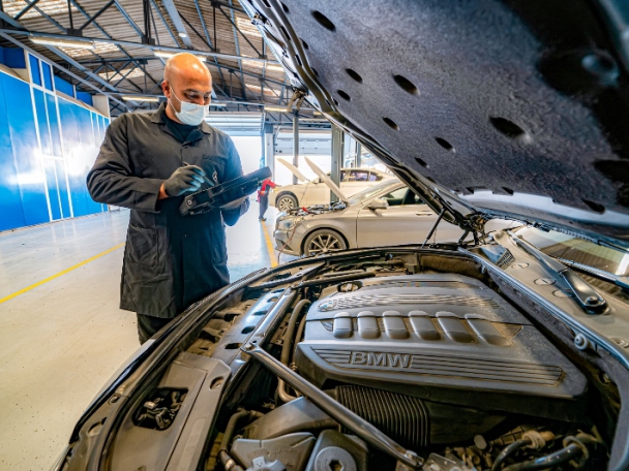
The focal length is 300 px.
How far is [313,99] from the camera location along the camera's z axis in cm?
112

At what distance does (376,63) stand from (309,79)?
424 mm

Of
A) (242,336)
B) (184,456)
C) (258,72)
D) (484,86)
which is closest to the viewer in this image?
(484,86)

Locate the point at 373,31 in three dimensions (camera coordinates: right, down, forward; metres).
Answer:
(0.10, -0.34, 0.51)

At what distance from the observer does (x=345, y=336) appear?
0.93 metres

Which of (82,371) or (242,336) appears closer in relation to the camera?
(242,336)

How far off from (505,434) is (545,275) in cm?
66

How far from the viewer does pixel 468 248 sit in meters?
1.76

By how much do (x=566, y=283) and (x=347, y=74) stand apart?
3.24ft

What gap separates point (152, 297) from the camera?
4.87 feet

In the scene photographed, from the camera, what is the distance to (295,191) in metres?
9.03

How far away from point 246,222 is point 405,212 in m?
5.05

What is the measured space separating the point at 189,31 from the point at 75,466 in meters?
10.1

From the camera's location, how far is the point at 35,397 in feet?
5.60

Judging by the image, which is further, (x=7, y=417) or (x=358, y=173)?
(x=358, y=173)

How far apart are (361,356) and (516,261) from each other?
3.06 ft

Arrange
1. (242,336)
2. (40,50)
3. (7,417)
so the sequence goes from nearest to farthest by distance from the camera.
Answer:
(242,336)
(7,417)
(40,50)

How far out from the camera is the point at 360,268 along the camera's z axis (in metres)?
1.83

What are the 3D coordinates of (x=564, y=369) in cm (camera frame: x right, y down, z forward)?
(62, 33, 76)

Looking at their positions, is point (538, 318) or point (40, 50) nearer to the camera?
point (538, 318)

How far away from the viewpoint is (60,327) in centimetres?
251

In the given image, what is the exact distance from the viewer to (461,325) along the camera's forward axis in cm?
92

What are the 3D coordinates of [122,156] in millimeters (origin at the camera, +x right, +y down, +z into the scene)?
(-941, -387, 1475)
